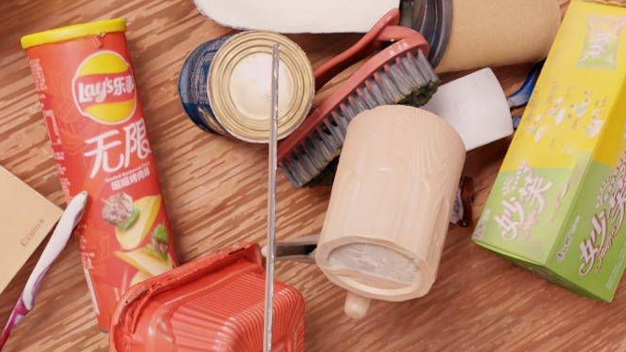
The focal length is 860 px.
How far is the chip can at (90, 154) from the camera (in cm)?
61.1
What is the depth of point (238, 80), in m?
0.574
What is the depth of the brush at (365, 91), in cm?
63.2
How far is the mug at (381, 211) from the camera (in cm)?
58.6
